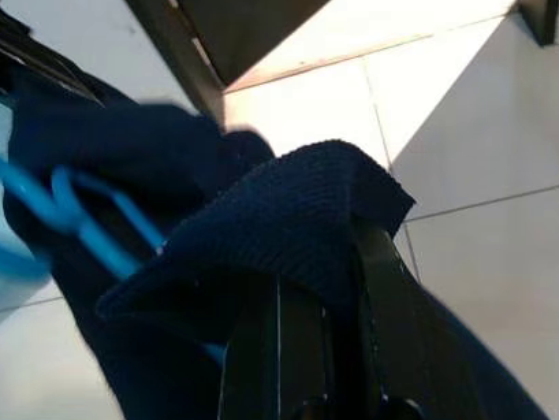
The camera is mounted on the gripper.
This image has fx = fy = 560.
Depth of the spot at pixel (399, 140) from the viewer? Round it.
115cm
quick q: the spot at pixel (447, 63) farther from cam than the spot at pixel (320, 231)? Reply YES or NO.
YES
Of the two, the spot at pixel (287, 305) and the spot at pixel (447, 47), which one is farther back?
the spot at pixel (447, 47)
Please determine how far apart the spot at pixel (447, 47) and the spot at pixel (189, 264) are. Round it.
128cm
